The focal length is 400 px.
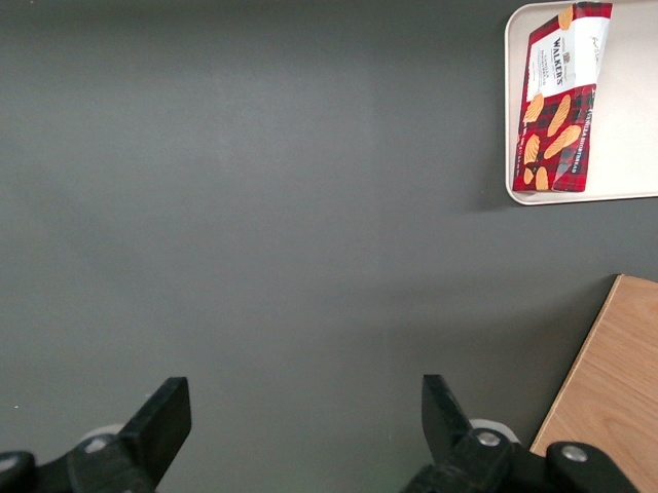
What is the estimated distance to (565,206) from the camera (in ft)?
1.88

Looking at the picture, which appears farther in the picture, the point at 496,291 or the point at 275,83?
the point at 496,291

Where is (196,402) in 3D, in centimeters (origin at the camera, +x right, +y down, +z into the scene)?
(-21.4, 23.8, 63.0)

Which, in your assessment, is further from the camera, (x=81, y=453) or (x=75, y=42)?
(x=75, y=42)

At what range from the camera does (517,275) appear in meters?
0.59

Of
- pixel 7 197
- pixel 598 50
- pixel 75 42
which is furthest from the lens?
pixel 7 197

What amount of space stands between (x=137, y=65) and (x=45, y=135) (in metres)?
0.17

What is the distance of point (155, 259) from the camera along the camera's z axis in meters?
0.59

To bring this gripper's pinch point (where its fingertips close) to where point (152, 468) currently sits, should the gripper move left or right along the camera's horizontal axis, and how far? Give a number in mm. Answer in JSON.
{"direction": "left", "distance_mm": 42}

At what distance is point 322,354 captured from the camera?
61.4 centimetres

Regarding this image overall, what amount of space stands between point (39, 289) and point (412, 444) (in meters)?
0.63

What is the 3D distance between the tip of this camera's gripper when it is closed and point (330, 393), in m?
0.49

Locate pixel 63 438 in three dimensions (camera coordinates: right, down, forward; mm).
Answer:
(-435, 302, 642)

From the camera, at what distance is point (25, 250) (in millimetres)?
590

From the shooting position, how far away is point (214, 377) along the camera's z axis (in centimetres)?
62.2

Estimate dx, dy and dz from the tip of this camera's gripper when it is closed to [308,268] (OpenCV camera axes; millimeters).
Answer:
(-22, -28, 428)

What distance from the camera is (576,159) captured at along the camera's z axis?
46.0 centimetres

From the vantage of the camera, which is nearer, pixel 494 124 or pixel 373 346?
pixel 494 124

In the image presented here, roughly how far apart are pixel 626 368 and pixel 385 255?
0.34 m

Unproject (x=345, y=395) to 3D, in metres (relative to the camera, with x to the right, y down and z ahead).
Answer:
(0.022, 0.227, 0.626)

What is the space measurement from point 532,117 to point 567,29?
105 millimetres

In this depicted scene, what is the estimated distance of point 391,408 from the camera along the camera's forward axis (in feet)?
2.06

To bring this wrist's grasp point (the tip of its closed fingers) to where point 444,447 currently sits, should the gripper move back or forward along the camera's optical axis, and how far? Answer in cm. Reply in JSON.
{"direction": "back", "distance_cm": 4.7}

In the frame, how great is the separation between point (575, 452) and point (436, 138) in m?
0.52

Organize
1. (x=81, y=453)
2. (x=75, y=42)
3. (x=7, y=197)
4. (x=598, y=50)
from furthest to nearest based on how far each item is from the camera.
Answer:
(x=7, y=197) > (x=75, y=42) > (x=598, y=50) > (x=81, y=453)

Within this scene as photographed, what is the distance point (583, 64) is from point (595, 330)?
1.221 feet

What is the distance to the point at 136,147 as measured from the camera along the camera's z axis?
1.850 ft
